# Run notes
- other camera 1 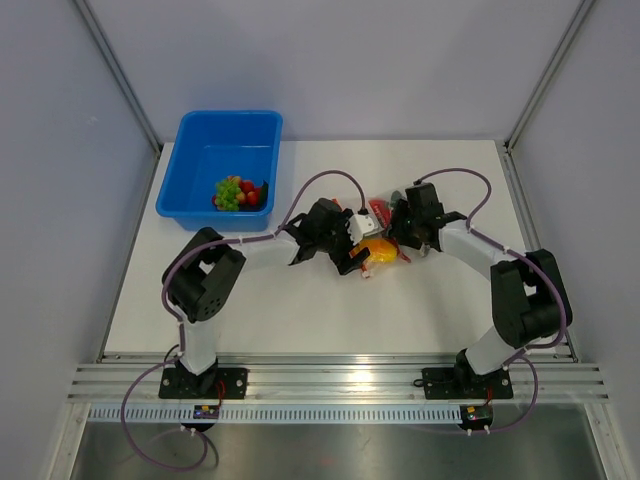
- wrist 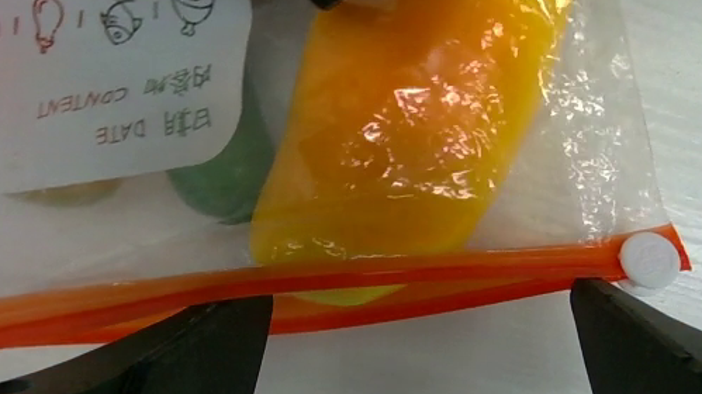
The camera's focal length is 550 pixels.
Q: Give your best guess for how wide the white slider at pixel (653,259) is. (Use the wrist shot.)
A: About 0.6 inches across.
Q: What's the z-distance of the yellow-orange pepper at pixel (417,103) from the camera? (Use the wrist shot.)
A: 5.1 inches, roughly.
